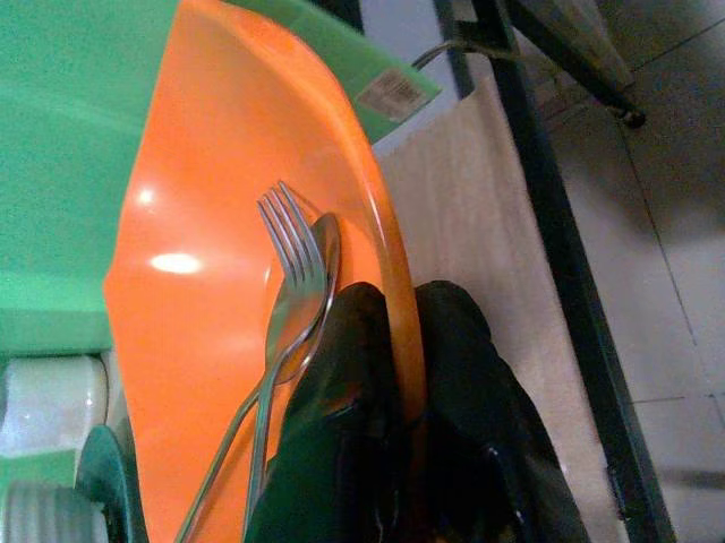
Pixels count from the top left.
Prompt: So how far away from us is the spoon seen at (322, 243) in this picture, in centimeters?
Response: 15.2 cm

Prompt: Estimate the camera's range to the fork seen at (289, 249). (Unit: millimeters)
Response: 163 mm

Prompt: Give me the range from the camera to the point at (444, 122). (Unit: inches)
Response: 7.8 in

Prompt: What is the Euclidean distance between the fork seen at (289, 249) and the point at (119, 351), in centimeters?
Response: 10.4 cm

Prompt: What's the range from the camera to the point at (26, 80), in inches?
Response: 6.4 in

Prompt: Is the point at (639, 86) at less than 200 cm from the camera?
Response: yes

